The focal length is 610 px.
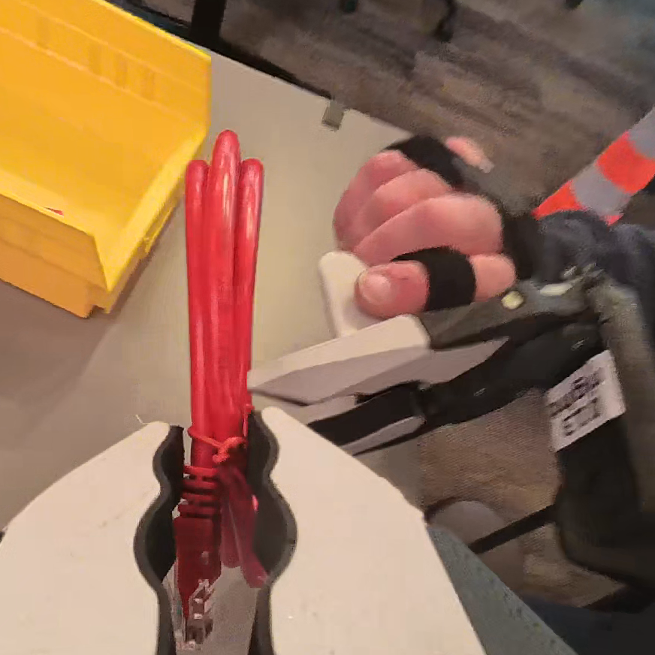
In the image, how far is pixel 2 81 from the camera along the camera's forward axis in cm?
54.7

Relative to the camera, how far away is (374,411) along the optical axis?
27.8cm

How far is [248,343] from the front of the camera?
0.420ft

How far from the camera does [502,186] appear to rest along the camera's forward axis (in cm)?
29.5

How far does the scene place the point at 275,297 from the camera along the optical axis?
0.544 m

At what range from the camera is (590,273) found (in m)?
0.299
